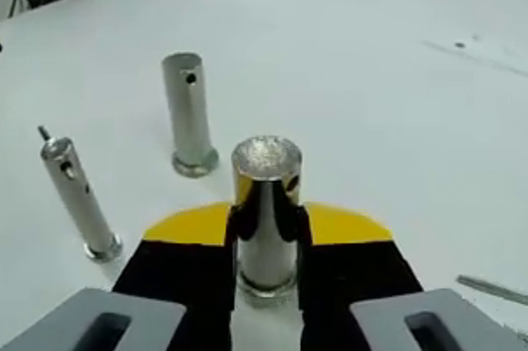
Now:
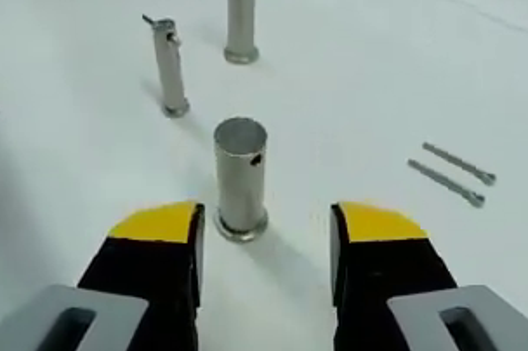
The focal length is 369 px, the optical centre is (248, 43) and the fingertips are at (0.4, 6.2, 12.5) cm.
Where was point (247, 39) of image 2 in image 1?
[201, 140]
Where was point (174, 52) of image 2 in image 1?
[81, 186]
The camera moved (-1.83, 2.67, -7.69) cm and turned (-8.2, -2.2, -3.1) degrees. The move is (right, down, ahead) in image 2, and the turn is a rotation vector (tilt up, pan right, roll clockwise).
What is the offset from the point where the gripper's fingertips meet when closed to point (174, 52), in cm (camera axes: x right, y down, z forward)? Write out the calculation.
In image 1: (81, 186)
Lens distortion: too large to triangulate
Depth ≈ 20.3 cm
Right of the camera = (x - centre x) × depth / focal length = (174 - 248) × 20.3 / 369 = -4.1 cm
Down from the camera = (y - centre y) × depth / focal length = (52 - 43) × 20.3 / 369 = 0.5 cm
From the fingertips = (right, down, depth) - fingertips = (-4.1, 0.5, 20.3) - (0.4, 6.2, 12.5) = (-4.5, -5.7, 7.8) cm
Between the fingers? no
